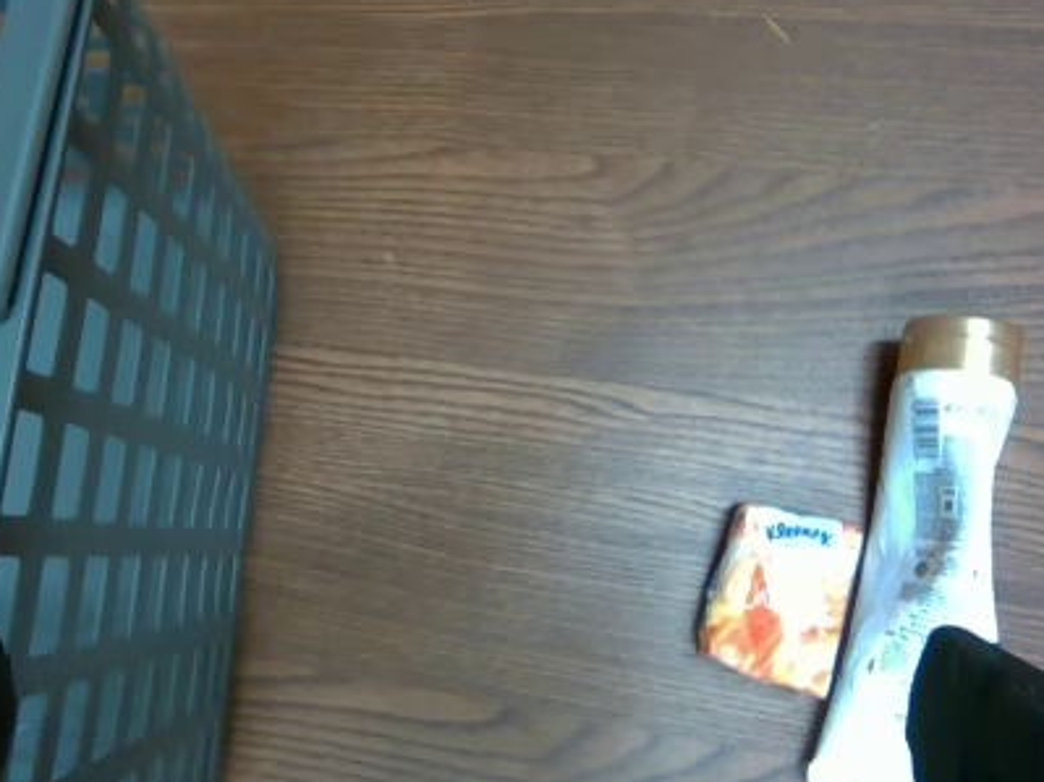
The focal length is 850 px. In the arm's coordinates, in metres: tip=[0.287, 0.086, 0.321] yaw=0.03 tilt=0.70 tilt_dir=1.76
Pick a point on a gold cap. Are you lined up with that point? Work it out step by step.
Gold cap: at (964, 343)
Where the gripper would land if lowered vertically: (538, 603)
Gap right in the image ≈ 0.184 m
Gap up in the image ≈ 0.109 m
Image right, in the arm's axes = (cos(yaw), sin(yaw)) = (cos(0.03), sin(0.03)) = (1.000, 0.030)
Image up, in the arm's axes = (-sin(yaw), cos(yaw)) = (-0.030, 1.000)
Move = gap right · image right + gap up · image up = 0.184 · (1.000, 0.030) + 0.109 · (-0.030, 1.000) = (0.181, 0.115) m
Target = tip + move = (0.287, 0.086) + (0.181, 0.115) = (0.468, 0.201) m
Distance to move = √(0.181² + 0.115²) = 0.214 m
Lined up (within 0.02 m)? 0.214 ≥ 0.02, so no
